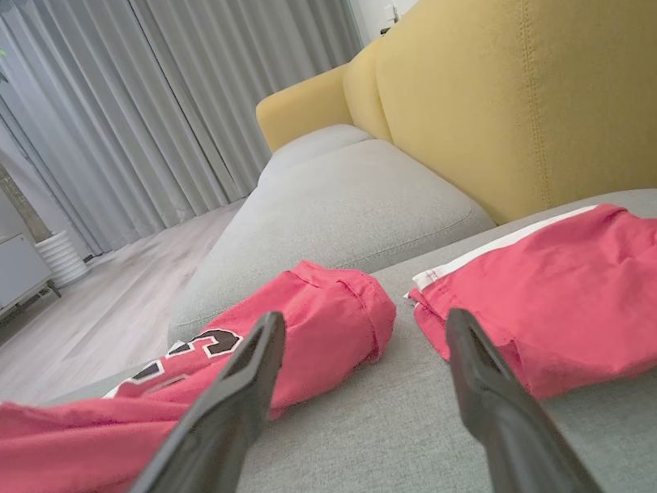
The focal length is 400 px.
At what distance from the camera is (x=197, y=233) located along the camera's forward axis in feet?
10.02

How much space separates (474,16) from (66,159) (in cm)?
387.3

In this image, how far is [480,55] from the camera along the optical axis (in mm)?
573

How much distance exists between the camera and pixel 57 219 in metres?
3.61

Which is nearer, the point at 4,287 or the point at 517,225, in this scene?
the point at 517,225

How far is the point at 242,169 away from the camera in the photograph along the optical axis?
367.6 centimetres

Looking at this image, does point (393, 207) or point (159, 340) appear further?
point (159, 340)

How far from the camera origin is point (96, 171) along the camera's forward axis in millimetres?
3629

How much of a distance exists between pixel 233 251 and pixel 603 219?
0.61m

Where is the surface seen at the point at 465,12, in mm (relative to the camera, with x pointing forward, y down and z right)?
(596, -337, 199)

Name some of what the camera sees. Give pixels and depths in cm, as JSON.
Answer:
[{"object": "yellow backrest", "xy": [554, 88], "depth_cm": 49.4}]

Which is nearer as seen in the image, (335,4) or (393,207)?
(393,207)

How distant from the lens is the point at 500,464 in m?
0.07

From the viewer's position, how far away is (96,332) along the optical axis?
1842mm

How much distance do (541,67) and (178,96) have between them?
3466mm

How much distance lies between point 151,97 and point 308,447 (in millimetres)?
3782

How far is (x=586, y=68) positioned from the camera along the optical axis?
47.8 cm

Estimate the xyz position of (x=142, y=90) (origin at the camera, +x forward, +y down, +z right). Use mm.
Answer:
(3456, -1241, -1481)
